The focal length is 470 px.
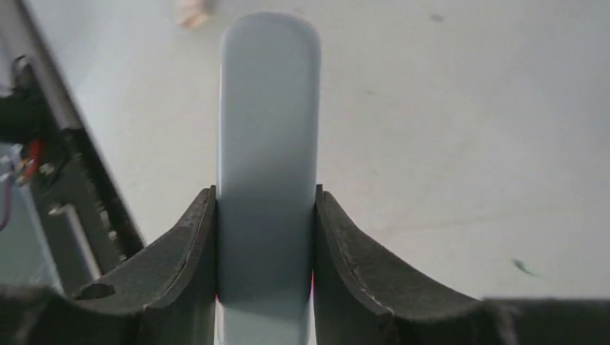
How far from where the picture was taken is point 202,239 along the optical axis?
0.328 feet

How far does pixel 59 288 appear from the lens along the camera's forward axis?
0.539 m

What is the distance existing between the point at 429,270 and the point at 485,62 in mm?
129

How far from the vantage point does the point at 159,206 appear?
1.468 feet

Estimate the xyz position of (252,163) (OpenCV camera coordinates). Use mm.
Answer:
(-15, -2, 126)

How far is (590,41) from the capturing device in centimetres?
25.0

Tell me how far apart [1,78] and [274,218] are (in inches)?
29.77

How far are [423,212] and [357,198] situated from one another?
47 millimetres

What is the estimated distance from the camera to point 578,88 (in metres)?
0.252

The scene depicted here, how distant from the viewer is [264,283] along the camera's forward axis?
131 mm

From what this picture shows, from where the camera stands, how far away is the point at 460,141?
28.6cm

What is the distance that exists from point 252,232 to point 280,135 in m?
0.028

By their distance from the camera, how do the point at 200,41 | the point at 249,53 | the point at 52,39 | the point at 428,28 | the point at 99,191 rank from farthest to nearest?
the point at 52,39
the point at 99,191
the point at 200,41
the point at 428,28
the point at 249,53

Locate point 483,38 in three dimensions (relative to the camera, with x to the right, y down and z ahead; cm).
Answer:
(10.6, -8.1, 28.1)

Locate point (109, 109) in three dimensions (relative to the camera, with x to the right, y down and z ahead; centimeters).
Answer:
(-22.4, -7.2, 51.2)

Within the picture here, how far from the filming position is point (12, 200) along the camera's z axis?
0.639 m

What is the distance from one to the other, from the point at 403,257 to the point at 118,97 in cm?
36.4

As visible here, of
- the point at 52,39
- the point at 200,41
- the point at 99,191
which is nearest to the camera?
the point at 200,41

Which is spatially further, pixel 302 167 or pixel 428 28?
pixel 428 28

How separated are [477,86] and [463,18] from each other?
0.145 ft

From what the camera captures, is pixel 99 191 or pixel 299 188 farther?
pixel 99 191

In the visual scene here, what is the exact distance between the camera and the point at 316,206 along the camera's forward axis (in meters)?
0.124

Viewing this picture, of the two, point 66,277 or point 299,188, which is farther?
point 66,277
